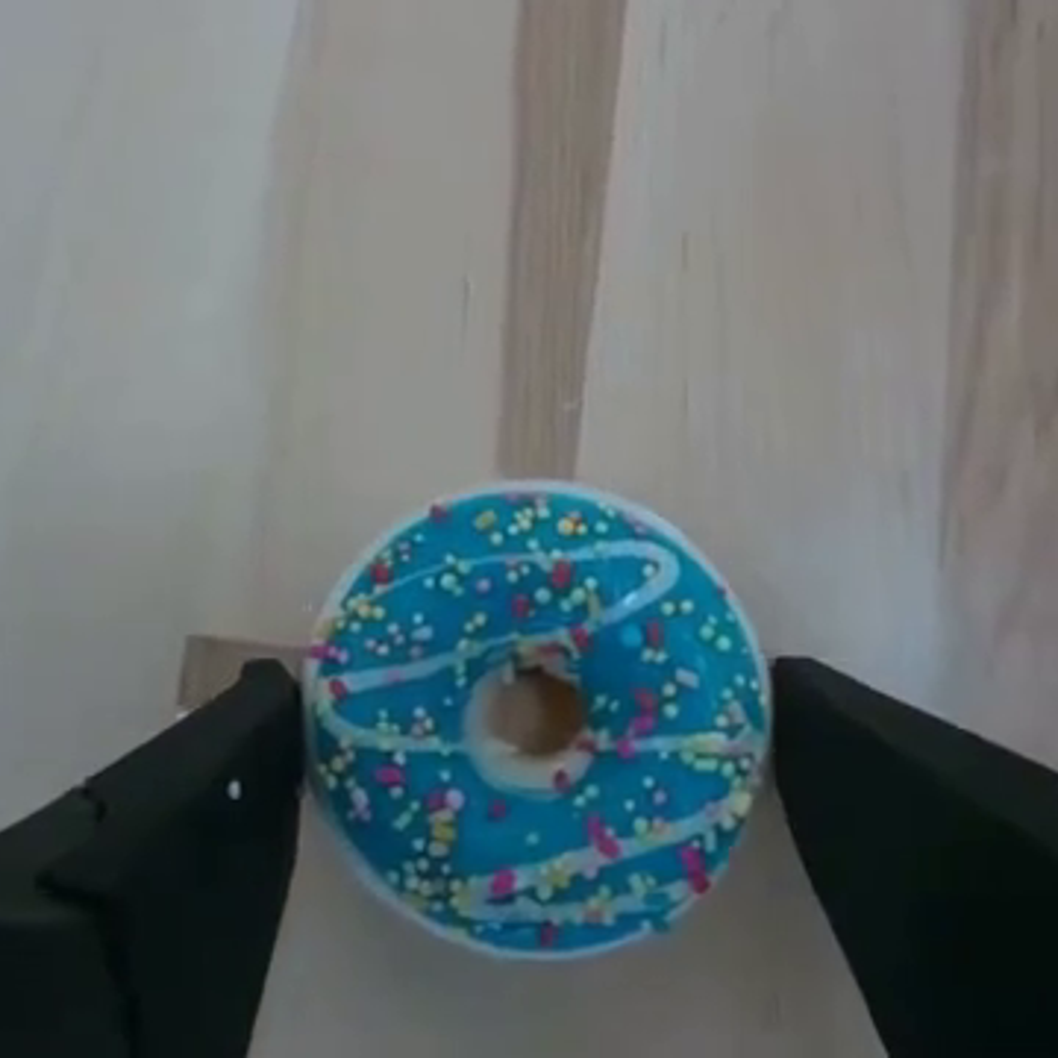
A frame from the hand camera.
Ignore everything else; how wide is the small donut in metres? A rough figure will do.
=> 0.05 m
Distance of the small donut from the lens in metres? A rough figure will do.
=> 0.10 m
